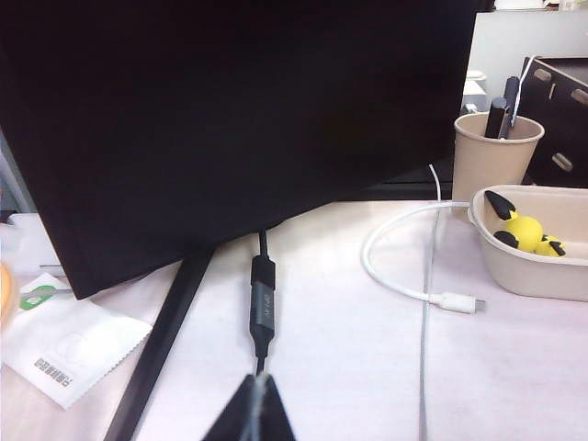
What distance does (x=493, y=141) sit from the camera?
0.36 m

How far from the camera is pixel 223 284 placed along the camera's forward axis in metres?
0.34

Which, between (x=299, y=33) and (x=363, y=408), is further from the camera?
(x=299, y=33)

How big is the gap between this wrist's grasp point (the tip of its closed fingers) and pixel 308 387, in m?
0.18

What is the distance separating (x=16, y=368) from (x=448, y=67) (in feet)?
1.31

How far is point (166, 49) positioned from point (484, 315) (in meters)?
0.28

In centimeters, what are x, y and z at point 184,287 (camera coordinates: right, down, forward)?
(-9.5, 5.3, 33.6)

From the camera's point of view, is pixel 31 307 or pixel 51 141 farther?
pixel 31 307

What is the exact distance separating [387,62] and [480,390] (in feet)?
0.79

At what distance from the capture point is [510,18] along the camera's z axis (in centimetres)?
52.9

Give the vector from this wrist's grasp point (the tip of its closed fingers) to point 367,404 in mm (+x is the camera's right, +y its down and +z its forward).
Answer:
(48, 71, 154)

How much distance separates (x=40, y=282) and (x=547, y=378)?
0.38 metres

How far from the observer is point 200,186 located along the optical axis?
28.6 centimetres

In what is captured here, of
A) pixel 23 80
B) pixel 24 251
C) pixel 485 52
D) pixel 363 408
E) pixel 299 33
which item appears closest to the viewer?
pixel 23 80

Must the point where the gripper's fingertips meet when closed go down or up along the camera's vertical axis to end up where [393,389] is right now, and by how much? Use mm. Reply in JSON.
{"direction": "down", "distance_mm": 65}

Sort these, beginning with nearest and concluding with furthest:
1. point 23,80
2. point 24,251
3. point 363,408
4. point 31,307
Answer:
point 23,80 < point 363,408 < point 31,307 < point 24,251

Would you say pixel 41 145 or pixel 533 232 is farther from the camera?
pixel 533 232

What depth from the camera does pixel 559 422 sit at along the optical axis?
0.770 ft

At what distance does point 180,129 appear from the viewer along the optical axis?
25.8 cm

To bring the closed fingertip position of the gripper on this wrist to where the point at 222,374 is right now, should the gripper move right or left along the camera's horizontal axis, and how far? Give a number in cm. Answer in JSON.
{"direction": "left", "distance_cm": 4.2}

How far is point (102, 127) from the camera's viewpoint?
0.764ft

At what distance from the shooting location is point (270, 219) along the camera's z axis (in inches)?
13.33

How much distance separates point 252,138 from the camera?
0.952 ft

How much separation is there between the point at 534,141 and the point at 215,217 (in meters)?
0.28

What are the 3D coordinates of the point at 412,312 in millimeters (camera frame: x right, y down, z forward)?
(83, 68, 312)

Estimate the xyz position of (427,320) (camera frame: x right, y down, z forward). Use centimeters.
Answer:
(9.2, 7.2, 30.5)

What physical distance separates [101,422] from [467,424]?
0.688 ft
